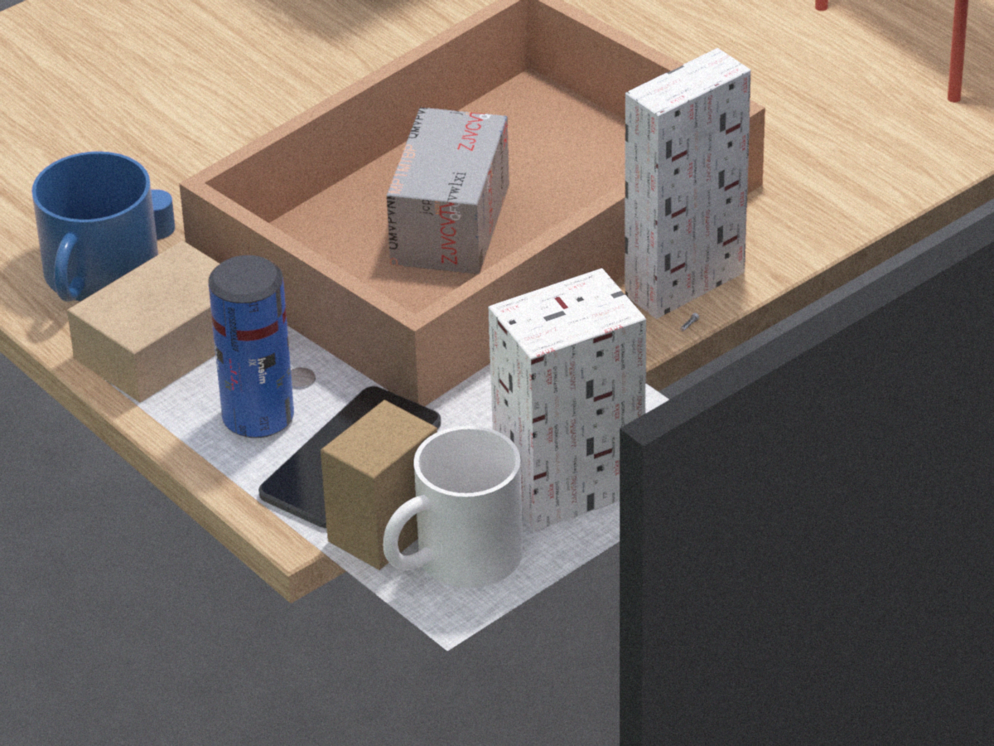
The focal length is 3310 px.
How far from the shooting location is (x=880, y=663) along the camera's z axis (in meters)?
2.13

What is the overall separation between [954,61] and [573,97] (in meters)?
0.31

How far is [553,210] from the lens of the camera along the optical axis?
2613 millimetres

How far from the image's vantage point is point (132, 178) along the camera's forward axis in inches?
100.87

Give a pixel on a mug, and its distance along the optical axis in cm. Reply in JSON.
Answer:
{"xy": [93, 221], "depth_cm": 249.3}

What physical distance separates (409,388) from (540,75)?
42.7 centimetres

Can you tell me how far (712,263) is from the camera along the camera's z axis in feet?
8.26

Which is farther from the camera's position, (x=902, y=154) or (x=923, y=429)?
(x=902, y=154)

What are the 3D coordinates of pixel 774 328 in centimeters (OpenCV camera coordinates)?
(32.9, -5.3, 393.1)

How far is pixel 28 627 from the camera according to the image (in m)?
3.57

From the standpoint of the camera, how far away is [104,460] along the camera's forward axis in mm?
3779

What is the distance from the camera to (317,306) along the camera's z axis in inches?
97.22

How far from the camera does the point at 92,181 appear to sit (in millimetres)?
2577

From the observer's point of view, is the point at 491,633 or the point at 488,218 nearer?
the point at 488,218

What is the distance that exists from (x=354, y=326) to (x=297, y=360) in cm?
6.4

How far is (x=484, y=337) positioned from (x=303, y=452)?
0.547 feet

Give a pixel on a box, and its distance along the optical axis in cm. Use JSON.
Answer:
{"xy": [372, 481], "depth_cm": 225.2}

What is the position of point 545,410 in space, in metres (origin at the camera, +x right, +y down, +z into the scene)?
(0.033, 0.026, 2.265)

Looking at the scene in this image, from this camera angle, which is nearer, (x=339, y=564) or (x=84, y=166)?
(x=339, y=564)
